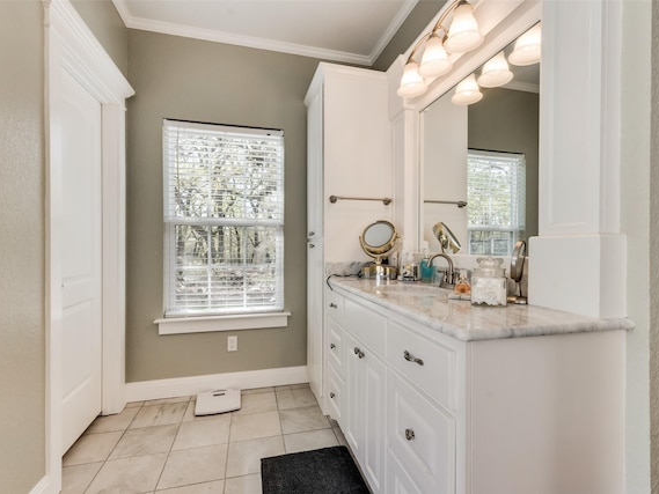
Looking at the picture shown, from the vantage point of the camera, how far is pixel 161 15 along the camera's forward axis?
7.66 feet

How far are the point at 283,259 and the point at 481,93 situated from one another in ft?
5.74

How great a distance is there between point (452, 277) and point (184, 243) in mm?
1893

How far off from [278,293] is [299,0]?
202 centimetres

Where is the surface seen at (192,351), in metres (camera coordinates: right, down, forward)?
(-1.01, 0.77, 2.51)

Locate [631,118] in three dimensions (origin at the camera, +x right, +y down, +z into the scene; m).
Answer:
(0.87, -0.37, 0.93)

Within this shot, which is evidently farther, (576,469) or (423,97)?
(423,97)

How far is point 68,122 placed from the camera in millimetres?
1841

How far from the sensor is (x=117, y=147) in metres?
2.23

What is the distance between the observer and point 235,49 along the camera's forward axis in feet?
8.44

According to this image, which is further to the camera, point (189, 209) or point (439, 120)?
point (189, 209)

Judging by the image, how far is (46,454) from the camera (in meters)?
1.45

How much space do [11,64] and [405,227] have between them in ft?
6.32

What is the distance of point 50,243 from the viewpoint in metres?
1.46

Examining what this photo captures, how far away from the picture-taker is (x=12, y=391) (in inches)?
49.5

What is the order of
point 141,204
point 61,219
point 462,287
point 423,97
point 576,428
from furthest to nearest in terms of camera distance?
point 141,204, point 423,97, point 61,219, point 462,287, point 576,428

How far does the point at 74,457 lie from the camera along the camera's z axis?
180 cm

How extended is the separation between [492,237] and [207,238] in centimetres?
195

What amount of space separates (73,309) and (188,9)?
2015 millimetres

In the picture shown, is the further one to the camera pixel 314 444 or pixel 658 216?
pixel 314 444

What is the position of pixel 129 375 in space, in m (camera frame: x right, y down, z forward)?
(-1.42, 0.91, 2.42)

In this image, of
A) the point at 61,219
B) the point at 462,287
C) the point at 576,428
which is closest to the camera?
the point at 576,428

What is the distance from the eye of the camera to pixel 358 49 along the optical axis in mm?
2664
